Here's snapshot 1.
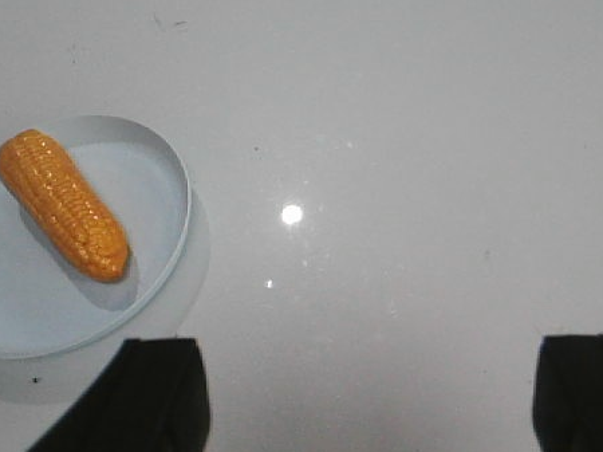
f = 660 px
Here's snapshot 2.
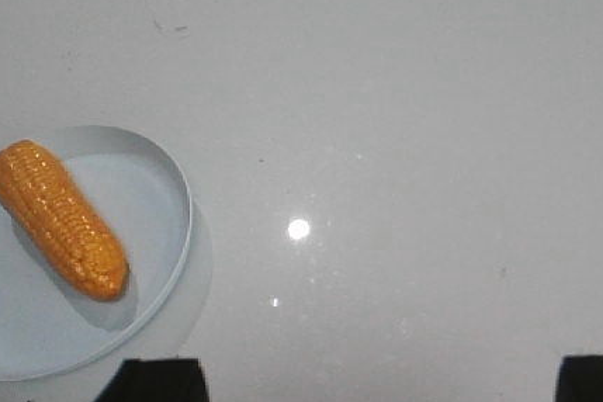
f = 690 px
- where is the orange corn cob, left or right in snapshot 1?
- Left
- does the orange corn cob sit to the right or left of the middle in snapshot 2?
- Left
